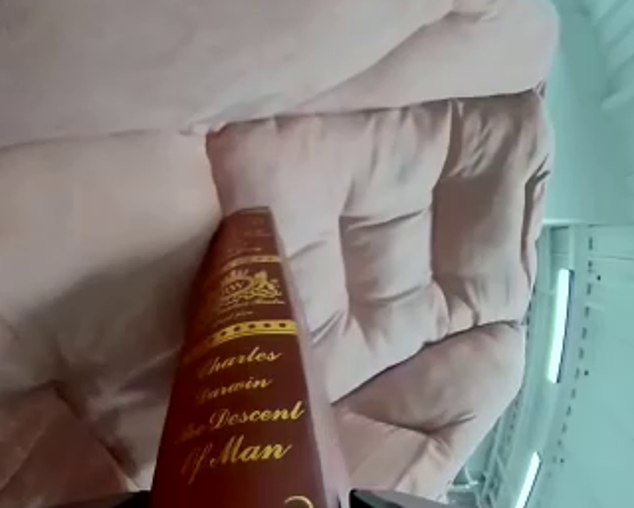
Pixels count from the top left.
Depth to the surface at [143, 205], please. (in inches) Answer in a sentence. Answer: Looking through the camera, the surface at [143, 205] is about 5.8 inches away.
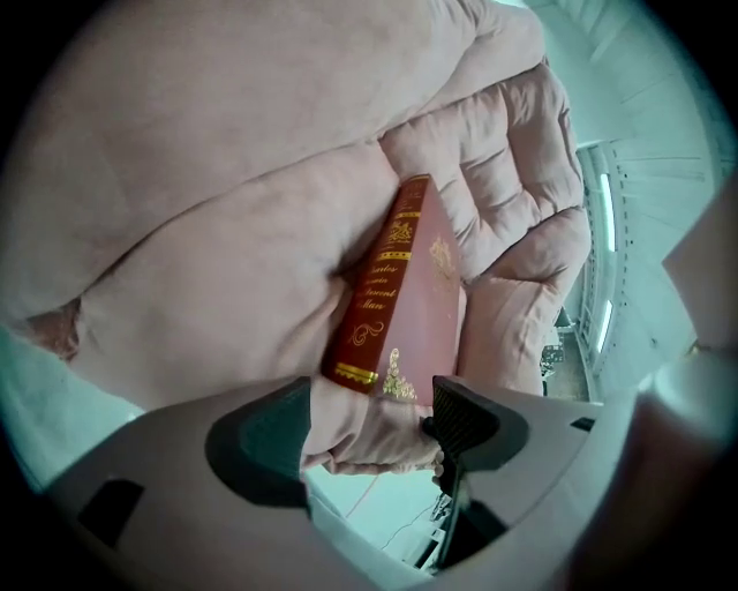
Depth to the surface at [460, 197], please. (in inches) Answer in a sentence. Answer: Looking through the camera, the surface at [460, 197] is about 11.0 inches away.
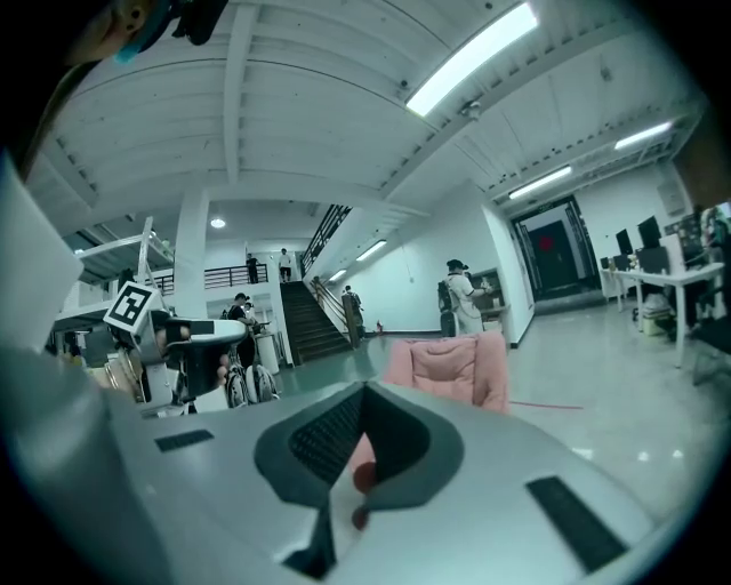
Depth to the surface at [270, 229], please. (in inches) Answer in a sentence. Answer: Looking through the camera, the surface at [270, 229] is about 192.3 inches away.
